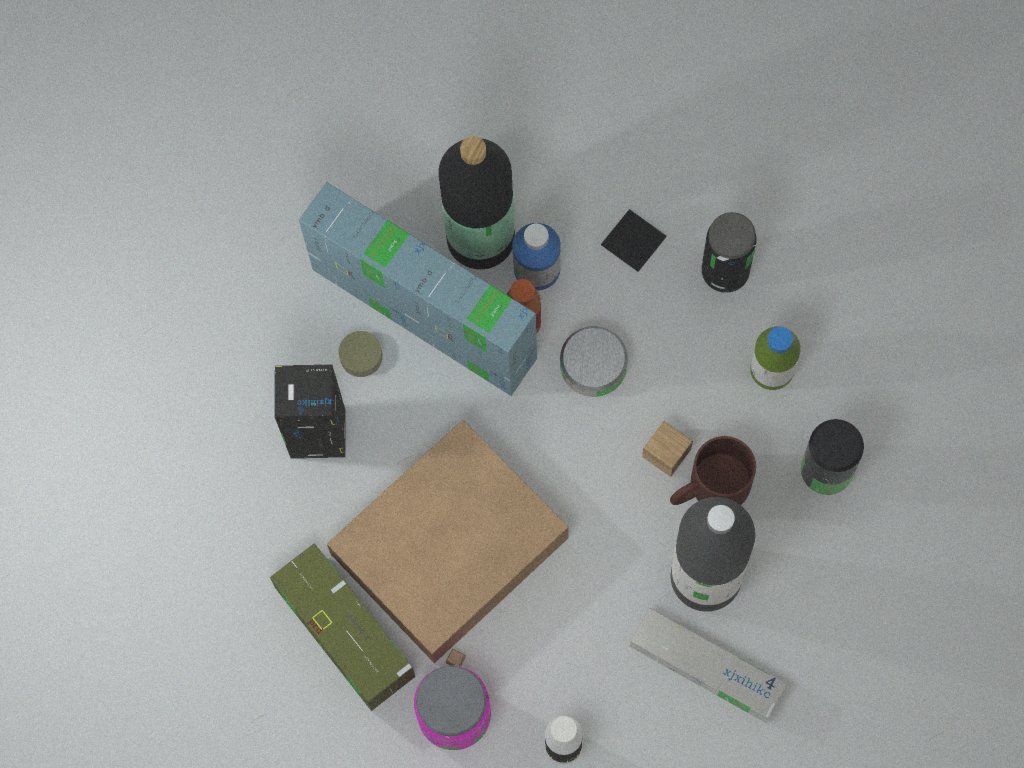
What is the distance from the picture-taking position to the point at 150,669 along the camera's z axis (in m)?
3.193

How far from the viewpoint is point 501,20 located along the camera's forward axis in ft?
11.248

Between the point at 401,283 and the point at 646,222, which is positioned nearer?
the point at 401,283

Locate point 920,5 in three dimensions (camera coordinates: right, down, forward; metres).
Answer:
(0.537, -0.498, 3.424)

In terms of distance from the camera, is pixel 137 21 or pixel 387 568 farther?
pixel 137 21

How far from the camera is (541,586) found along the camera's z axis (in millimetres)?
3214

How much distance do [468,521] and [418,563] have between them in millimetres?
80

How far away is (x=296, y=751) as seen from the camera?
3.161 meters

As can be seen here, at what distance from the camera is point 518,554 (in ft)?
10.370

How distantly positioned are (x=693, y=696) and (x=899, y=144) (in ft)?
2.529

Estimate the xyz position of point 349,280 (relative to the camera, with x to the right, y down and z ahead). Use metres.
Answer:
(-0.204, -0.130, 3.265)

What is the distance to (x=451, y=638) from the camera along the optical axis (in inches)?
123.85

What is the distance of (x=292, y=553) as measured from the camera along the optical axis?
3.231 metres

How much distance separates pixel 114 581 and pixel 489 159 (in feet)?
2.318

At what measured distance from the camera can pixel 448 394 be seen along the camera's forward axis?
328.5 centimetres

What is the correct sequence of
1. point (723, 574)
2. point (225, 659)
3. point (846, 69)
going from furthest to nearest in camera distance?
point (846, 69)
point (225, 659)
point (723, 574)

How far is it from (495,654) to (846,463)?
488mm

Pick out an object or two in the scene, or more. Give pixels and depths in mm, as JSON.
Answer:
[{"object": "bottle", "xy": [712, 553], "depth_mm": 2957}]
